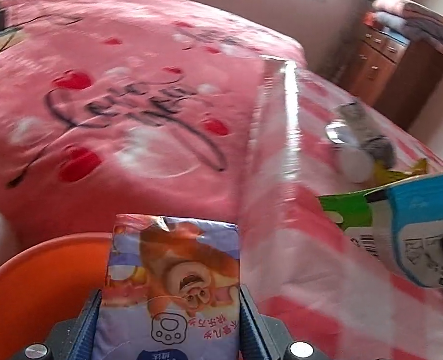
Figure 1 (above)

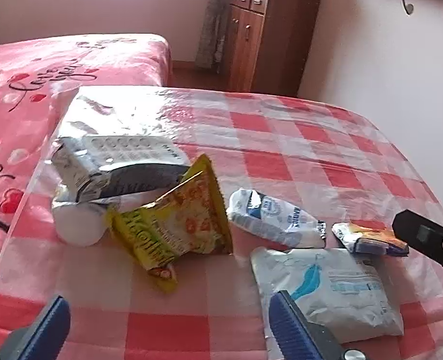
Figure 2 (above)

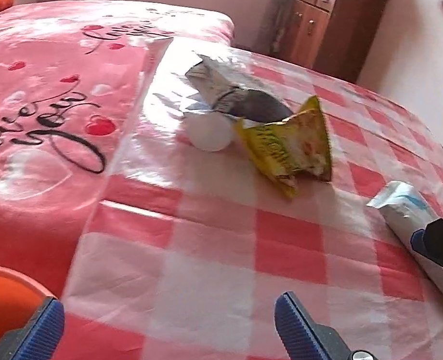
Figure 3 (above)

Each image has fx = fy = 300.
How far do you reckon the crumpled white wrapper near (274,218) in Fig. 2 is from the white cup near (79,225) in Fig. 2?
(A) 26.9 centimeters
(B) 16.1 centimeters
B
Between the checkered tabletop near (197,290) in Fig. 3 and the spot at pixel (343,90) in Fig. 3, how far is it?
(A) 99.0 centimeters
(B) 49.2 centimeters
B
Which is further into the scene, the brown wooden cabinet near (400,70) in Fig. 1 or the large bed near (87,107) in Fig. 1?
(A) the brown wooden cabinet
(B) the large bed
A
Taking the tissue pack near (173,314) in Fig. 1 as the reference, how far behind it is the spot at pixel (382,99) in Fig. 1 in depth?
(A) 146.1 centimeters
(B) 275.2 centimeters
A
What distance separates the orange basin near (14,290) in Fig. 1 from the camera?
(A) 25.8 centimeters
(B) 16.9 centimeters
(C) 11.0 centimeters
B
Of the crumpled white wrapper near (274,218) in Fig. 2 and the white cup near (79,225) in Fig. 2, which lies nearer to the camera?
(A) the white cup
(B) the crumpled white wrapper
A
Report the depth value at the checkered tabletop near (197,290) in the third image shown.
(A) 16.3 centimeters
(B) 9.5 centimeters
A
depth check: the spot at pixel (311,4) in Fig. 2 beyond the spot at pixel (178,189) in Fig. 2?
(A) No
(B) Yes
B
